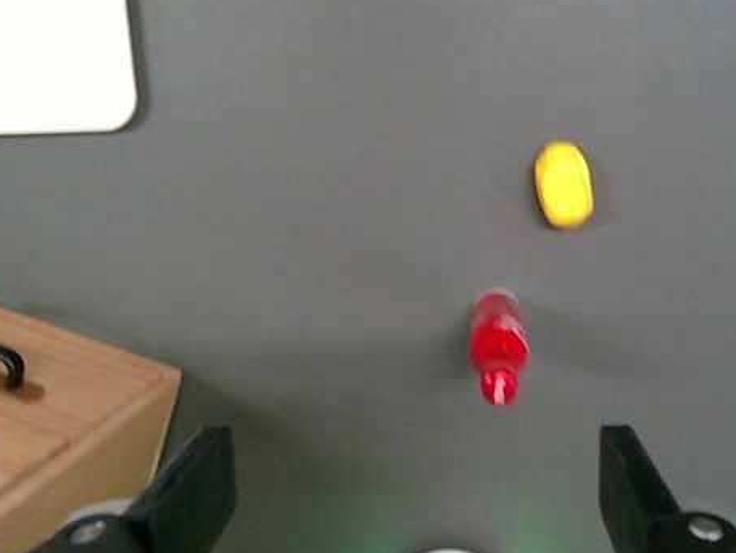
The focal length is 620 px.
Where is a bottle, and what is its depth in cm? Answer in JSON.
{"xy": [500, 352], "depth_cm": 49.9}
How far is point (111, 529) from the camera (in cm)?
9.9
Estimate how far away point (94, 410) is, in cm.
55.8
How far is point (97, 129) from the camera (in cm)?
63.4
